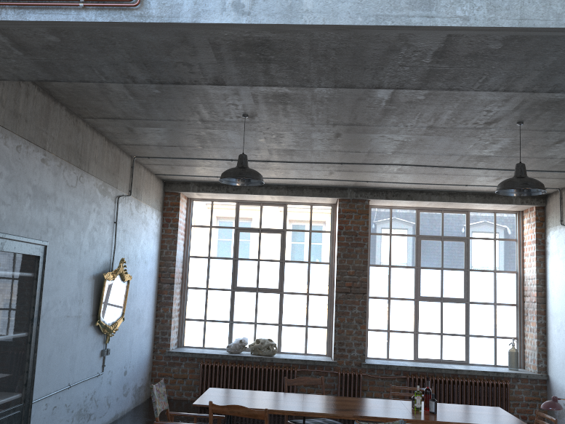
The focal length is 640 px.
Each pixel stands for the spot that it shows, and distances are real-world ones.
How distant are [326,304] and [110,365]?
4.63m

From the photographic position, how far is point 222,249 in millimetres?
12520

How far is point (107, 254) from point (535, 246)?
738cm

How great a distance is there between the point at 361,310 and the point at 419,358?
5.29ft

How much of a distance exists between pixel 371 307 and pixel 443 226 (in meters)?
2.04

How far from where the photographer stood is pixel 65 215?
23.4ft

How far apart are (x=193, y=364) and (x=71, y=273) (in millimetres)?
4636

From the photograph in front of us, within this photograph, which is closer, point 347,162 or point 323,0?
point 323,0

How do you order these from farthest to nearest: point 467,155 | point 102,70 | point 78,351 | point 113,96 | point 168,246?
point 168,246, point 467,155, point 78,351, point 113,96, point 102,70

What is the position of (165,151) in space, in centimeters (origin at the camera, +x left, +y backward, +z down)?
(169, -923, -87)

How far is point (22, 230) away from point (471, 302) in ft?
28.4

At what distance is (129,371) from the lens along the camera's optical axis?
10.1 meters

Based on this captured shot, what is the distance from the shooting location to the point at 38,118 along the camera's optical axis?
6.32 meters

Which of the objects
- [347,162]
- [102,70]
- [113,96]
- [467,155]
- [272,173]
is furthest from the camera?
[272,173]

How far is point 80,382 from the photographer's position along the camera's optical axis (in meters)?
7.81

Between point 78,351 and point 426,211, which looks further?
point 426,211

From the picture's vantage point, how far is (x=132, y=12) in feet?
11.6

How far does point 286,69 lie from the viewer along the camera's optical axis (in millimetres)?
4195

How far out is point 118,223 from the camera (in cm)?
912

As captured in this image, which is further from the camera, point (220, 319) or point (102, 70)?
point (220, 319)

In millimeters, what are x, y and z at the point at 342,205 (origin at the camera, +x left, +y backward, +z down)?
(-1088, -11738, -121)

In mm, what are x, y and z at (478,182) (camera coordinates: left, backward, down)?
(-3176, -10643, -476)

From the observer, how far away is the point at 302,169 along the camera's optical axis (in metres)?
10.2
